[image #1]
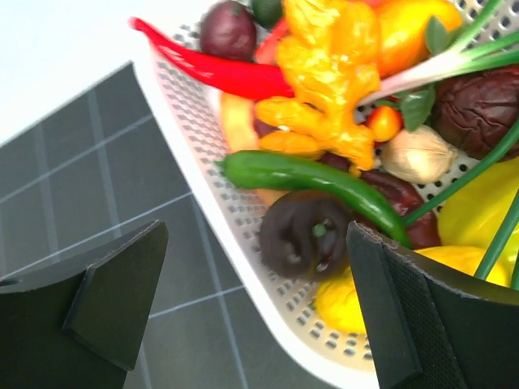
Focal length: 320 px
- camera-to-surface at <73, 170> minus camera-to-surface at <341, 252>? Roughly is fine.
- From the viewpoint, the surface at <73, 170> is farther than the surface at <341, 252> by approximately 8 inches.
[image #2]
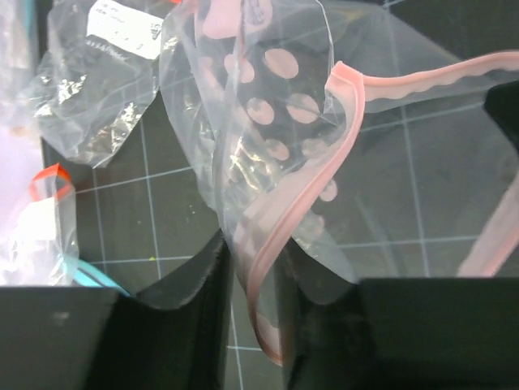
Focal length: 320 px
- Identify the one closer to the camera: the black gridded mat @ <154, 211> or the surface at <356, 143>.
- In the depth comparison of the black gridded mat @ <154, 211> and the surface at <356, 143>, the closer one is the surface at <356, 143>.
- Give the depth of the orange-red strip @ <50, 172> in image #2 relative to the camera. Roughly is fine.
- Measured from the camera, the orange-red strip @ <50, 172> in image #2 is 15 inches away.
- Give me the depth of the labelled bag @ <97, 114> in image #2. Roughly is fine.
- The photo places the labelled bag @ <97, 114> in image #2 at a depth of 16 inches.
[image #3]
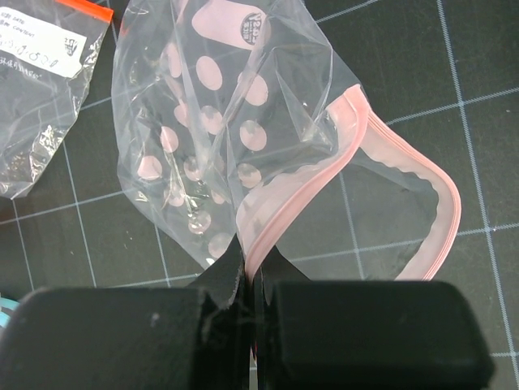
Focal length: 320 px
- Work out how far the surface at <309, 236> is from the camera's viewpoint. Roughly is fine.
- The scene depth at the surface at <309, 236> is 12 inches.
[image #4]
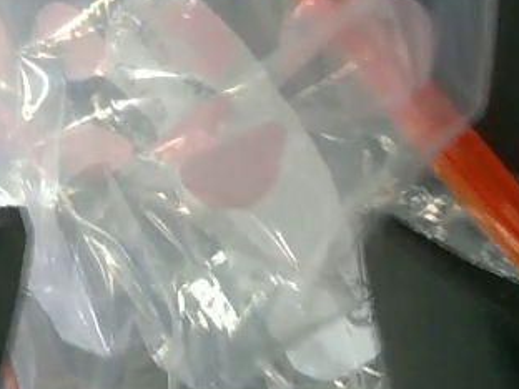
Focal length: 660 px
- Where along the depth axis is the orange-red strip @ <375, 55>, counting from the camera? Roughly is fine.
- The distance between the camera and the orange-red strip @ <375, 55> comes out to 7 inches.
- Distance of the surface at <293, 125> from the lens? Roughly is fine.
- The distance between the camera and the surface at <293, 125> comes out to 7 inches.
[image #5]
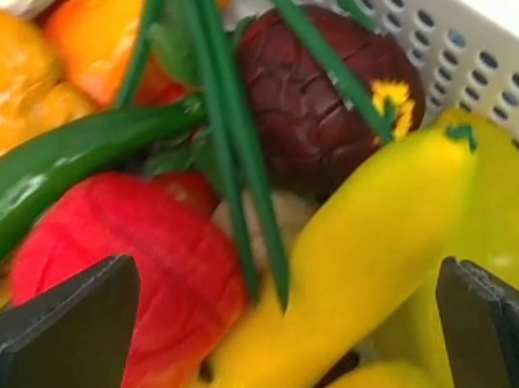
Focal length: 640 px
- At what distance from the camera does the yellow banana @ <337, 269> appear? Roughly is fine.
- The distance from the camera to the yellow banana @ <337, 269> is 6 inches.
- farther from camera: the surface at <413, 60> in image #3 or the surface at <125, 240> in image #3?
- Out of the surface at <413, 60> in image #3 and the surface at <125, 240> in image #3, the one further from the camera is the surface at <125, 240> in image #3.
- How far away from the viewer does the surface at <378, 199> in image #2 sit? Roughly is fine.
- The z-distance from the camera to the surface at <378, 199> in image #2 is 12 inches.
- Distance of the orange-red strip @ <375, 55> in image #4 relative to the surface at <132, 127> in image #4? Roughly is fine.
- Taking depth into account, the surface at <132, 127> in image #4 and the orange-red strip @ <375, 55> in image #4 are 4 inches apart.
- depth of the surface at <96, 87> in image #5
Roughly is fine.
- The range from the camera to the surface at <96, 87> in image #5 is 9 inches.
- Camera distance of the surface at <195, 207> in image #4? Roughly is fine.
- The photo places the surface at <195, 207> in image #4 at a depth of 8 inches.
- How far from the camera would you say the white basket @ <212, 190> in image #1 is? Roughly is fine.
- From the lens, the white basket @ <212, 190> in image #1 is about 9 inches away.
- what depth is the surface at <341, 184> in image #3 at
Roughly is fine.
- From where the picture was taken, the surface at <341, 184> in image #3 is about 12 inches away.
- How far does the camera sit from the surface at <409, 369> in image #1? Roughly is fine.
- The distance between the camera and the surface at <409, 369> in image #1 comes out to 4 inches.
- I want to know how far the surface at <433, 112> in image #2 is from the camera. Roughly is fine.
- The distance between the lens and the surface at <433, 112> in image #2 is 11 inches.
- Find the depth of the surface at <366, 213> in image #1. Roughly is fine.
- From where the picture was taken, the surface at <366, 213> in image #1 is about 8 inches away.
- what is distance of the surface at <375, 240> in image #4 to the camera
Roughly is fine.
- From the look of it, the surface at <375, 240> in image #4 is 6 inches from the camera.
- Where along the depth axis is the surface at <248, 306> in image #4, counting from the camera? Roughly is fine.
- The distance between the camera and the surface at <248, 306> in image #4 comes out to 8 inches.
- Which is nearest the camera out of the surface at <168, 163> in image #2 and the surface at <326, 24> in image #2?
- Depth-wise, of the surface at <168, 163> in image #2 and the surface at <326, 24> in image #2, the nearer is the surface at <326, 24> in image #2.
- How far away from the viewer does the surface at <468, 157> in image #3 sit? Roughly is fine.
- The estimated depth of the surface at <468, 157> in image #3 from the camera is 10 inches.
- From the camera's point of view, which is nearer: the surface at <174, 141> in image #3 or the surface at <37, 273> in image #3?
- Checking the surface at <174, 141> in image #3 against the surface at <37, 273> in image #3, the one with less depth is the surface at <174, 141> in image #3.
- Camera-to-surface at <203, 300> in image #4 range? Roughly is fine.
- The scene depth at the surface at <203, 300> in image #4 is 9 inches.
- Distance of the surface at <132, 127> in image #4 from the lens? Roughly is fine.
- From where the picture was taken, the surface at <132, 127> in image #4 is about 9 inches away.
